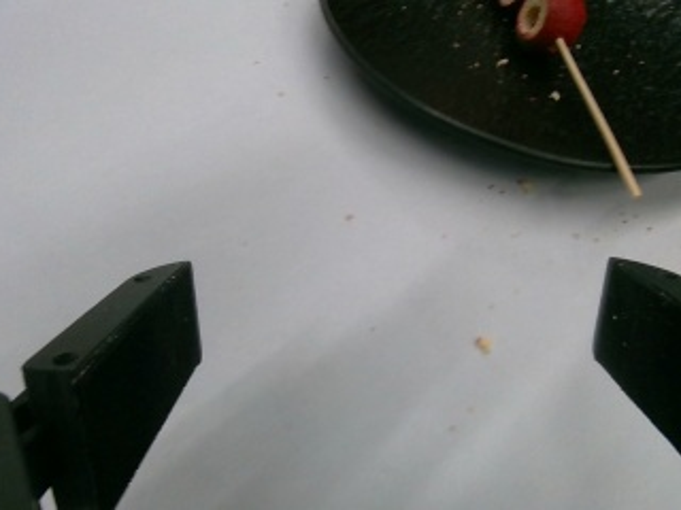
What's the camera's distance to pixel 486,396?
13.4 centimeters
How far does the camera sit from pixel 516,436?
12.8 centimeters
closer to camera: pixel 407,275 or pixel 250,60?
pixel 407,275
How far away from the viewer does the plate at pixel 667,96 sit?
19.8 centimeters
Find the depth of pixel 509,39.
21.7 centimeters
